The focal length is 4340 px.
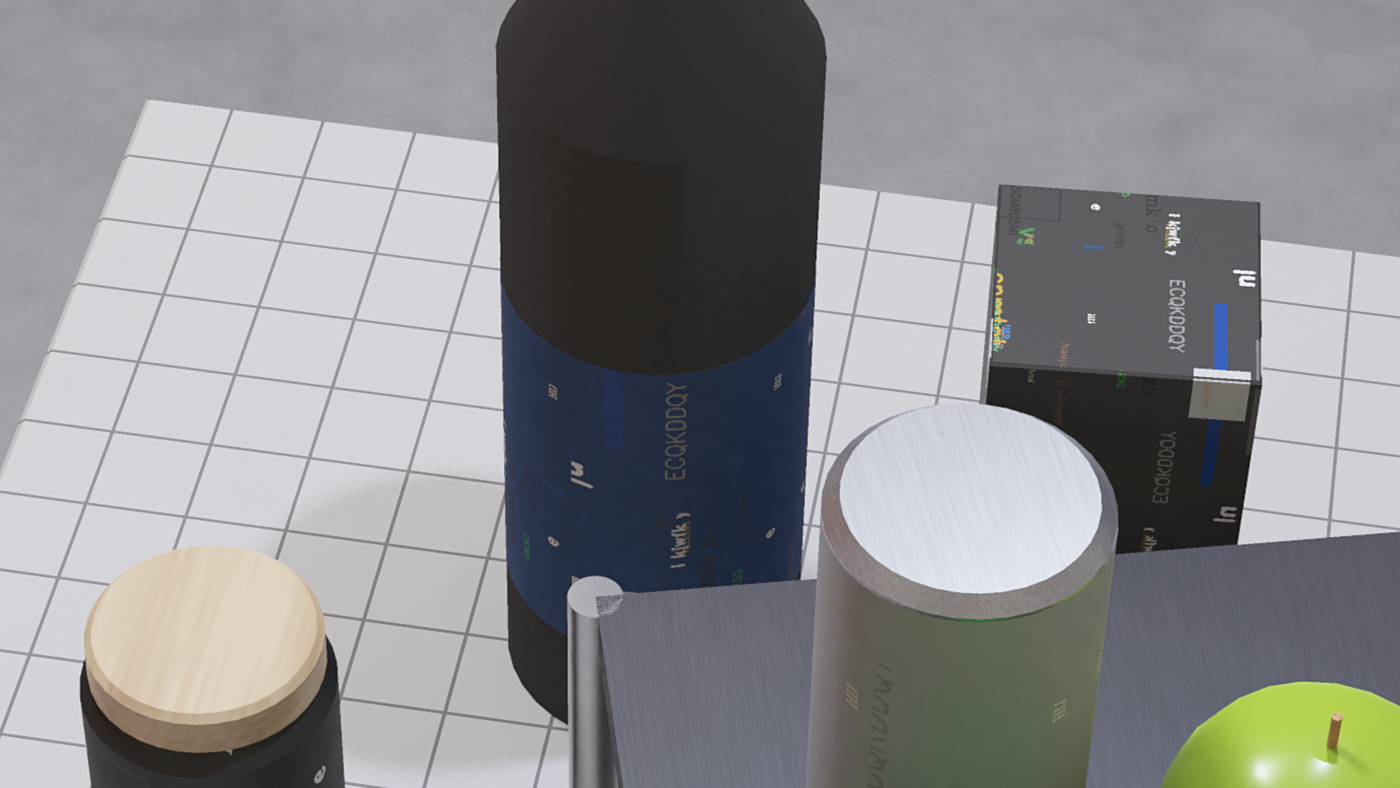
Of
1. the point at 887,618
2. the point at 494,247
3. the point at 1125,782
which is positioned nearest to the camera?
the point at 887,618

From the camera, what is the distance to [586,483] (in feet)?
3.976

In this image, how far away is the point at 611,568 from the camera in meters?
1.233

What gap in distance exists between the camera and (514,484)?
1.244 meters

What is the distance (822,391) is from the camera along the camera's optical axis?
139.2 cm

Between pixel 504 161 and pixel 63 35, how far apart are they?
1399 mm

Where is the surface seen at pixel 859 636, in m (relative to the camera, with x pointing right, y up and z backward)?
(0.035, -0.054, -0.959)

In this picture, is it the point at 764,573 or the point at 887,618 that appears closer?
the point at 887,618

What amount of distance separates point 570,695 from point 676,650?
0.047 metres

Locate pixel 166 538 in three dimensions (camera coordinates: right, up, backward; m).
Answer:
(-0.165, -0.045, -1.341)

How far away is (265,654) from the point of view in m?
1.120

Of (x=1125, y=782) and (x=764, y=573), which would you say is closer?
(x=1125, y=782)

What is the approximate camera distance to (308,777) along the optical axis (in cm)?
113.6

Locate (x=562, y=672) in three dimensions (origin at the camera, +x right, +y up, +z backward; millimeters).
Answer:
(-40, -82, -1275)

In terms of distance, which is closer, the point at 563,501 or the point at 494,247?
the point at 563,501

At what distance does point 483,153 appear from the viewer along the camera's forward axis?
146.9cm

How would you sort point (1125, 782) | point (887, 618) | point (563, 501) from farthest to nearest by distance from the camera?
1. point (563, 501)
2. point (1125, 782)
3. point (887, 618)

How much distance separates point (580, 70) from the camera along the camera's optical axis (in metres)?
1.120

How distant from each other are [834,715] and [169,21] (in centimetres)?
160.2

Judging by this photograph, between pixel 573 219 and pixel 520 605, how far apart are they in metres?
0.173

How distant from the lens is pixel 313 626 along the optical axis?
112.7 centimetres

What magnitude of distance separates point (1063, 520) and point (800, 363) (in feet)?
0.856

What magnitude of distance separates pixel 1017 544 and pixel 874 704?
51mm
